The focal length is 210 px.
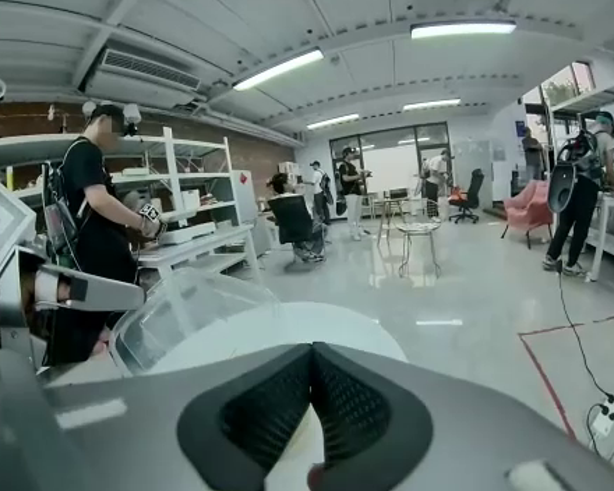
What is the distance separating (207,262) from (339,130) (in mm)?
4278

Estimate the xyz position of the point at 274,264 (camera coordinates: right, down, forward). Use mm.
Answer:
(-469, 269, 2986)

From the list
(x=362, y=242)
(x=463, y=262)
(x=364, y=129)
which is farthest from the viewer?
(x=364, y=129)

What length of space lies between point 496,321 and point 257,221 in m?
3.30

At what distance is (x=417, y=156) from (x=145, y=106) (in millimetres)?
4936

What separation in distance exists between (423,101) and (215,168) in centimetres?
403.9

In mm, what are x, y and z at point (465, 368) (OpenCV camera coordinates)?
(800, 643, 831)

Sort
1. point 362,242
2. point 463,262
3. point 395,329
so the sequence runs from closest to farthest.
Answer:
point 395,329
point 463,262
point 362,242

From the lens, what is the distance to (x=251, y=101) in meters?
3.18

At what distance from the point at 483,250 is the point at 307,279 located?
215.1 centimetres

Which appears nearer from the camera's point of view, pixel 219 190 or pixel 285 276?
pixel 285 276

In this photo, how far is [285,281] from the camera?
2.36 metres

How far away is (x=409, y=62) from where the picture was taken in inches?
90.14

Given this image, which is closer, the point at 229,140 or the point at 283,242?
the point at 283,242

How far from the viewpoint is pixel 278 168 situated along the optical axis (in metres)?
4.89

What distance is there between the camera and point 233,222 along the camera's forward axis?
2.98m

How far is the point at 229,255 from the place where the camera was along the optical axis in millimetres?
1555

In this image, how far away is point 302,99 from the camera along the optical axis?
345.3 cm

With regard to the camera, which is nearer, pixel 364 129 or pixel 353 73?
pixel 353 73

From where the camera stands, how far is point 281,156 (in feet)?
16.07

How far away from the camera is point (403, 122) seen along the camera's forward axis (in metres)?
3.92

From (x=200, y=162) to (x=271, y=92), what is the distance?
64.73 inches

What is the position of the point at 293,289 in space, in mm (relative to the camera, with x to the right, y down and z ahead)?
(-136, 447, 2117)
